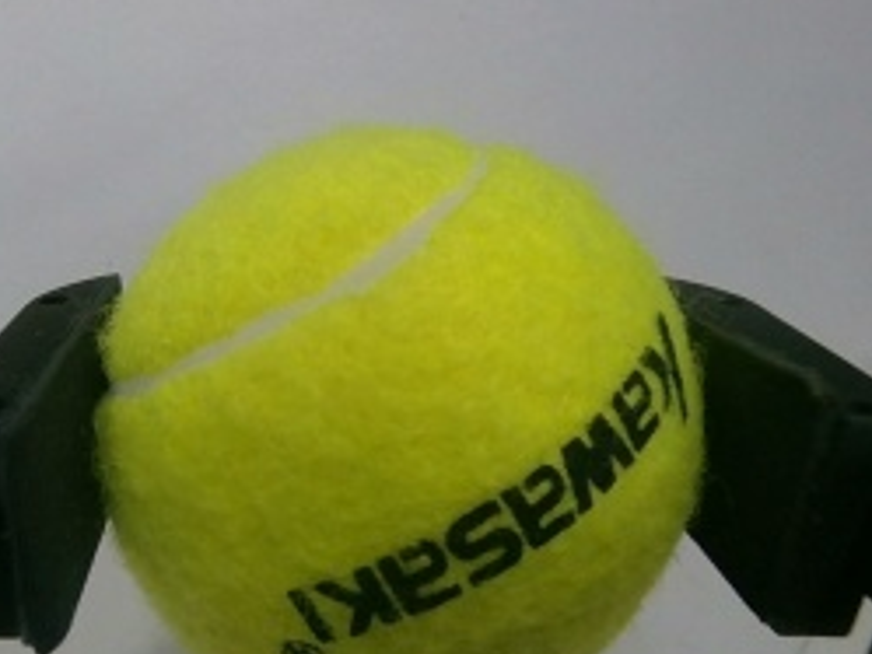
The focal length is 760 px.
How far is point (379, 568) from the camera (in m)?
0.076
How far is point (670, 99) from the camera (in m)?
0.252
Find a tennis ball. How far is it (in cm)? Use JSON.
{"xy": [400, 435], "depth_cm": 7.3}
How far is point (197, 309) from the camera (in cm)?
8.2
